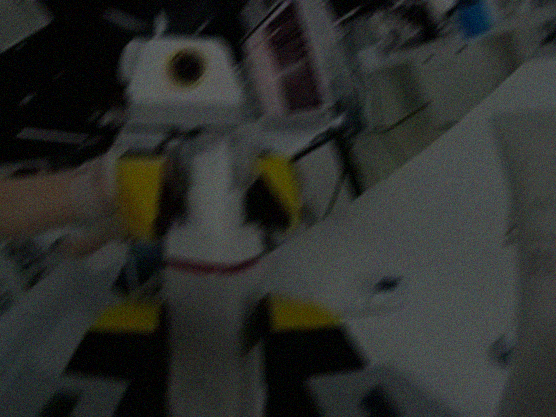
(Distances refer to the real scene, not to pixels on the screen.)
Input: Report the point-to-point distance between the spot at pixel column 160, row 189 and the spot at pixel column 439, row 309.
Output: 10.1 in
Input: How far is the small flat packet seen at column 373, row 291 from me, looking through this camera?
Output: 12.4 in
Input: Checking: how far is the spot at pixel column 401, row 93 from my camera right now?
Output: 135.3 in
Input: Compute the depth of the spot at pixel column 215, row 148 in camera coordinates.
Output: 3.9 in
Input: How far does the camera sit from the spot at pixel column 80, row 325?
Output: 9.3 in
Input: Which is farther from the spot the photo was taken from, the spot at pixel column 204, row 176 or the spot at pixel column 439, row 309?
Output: The spot at pixel column 439, row 309
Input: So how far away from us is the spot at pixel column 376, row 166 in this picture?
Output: 107.3 in
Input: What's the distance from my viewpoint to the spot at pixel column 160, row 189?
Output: 3.9 in
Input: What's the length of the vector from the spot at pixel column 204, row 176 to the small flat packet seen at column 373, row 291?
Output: 10.6 in
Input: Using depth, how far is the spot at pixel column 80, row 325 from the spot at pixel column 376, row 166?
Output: 107.8 in
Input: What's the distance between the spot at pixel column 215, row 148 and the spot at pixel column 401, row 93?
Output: 152.9 in
